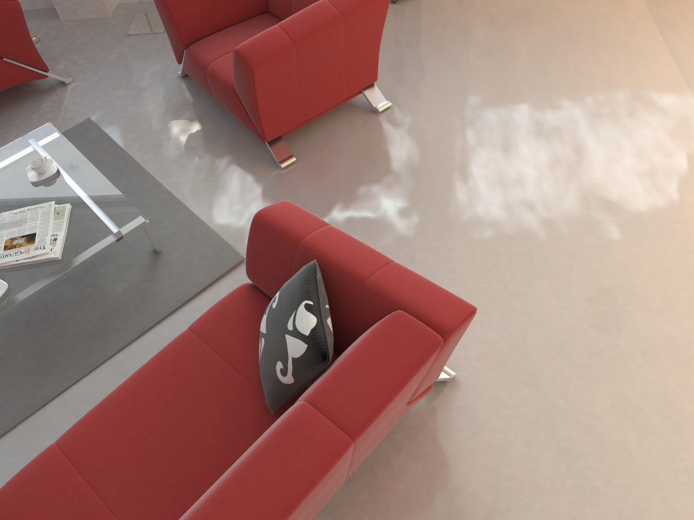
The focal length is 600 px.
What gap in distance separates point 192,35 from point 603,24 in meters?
2.68

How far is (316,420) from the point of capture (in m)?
1.68

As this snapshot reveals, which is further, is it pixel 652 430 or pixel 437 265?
pixel 437 265

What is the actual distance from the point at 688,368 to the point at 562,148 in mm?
1380

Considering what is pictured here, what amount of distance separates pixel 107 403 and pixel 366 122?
86.8 inches

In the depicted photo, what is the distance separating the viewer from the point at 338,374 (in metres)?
1.77

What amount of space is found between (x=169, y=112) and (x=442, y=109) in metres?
1.73

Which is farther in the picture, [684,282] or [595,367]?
[684,282]

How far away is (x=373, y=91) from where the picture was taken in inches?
143

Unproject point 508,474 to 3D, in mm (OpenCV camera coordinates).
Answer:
(607, 805, 2256)

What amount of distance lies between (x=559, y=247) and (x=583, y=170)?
22.3 inches

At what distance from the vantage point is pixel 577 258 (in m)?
2.84

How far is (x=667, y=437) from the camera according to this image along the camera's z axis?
2289 millimetres

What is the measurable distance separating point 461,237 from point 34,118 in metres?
2.90

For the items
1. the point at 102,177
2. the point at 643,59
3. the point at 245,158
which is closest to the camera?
the point at 102,177

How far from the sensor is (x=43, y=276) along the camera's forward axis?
2.69m

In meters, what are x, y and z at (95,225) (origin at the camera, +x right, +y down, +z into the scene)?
(-1.19, -0.16, 2.85)

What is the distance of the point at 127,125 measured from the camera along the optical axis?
3796 millimetres

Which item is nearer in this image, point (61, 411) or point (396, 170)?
point (61, 411)

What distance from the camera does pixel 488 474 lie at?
2.26 meters

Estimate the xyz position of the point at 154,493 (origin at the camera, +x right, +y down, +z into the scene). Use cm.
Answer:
(-63, 76, 195)

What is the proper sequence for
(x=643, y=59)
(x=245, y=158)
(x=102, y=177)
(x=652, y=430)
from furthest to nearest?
(x=643, y=59) → (x=245, y=158) → (x=102, y=177) → (x=652, y=430)

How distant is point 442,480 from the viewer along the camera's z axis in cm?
226
